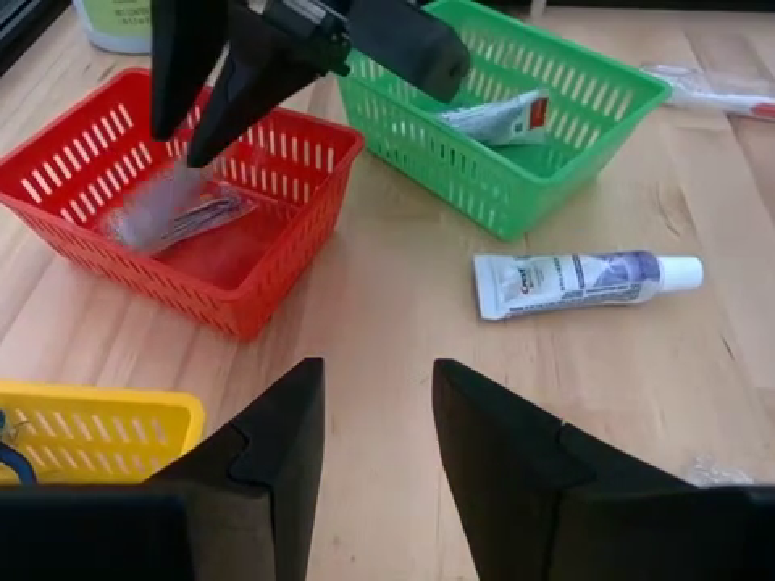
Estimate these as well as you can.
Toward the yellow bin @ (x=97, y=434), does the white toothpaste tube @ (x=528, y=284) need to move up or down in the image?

Down.

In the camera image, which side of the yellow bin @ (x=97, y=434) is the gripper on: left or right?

Right.

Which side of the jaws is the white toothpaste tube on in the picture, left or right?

Right.

